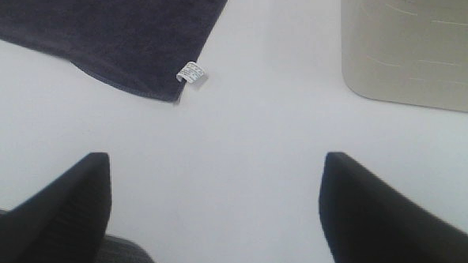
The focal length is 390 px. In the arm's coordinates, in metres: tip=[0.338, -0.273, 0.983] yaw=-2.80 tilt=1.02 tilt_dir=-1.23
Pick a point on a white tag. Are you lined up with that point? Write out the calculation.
White tag: pixel (192, 73)
Spot straight below the gripper: below the picture
Error right in the picture ≈ -0.016 m
Error up in the picture ≈ 0.229 m
Picture right, in the arm's axes = (cos(yaw), sin(yaw)) = (cos(-2.80), sin(-2.80)) = (-0.942, -0.335)
Picture up, in the arm's axes = (-sin(yaw), cos(yaw)) = (0.335, -0.942)
Move = error right × picture right + error up × picture up = -0.016 × (-0.942, -0.335) + 0.229 × (0.335, -0.942) = (0.092, -0.210) m
Target = tip + move = (0.338, -0.273) + (0.092, -0.210) = (0.430, -0.483) m
Distance to move = √(0.092² + (-0.210)²) = 0.229 m
Lined up (within 0.02 m)? 0.229 ≥ 0.02, so no
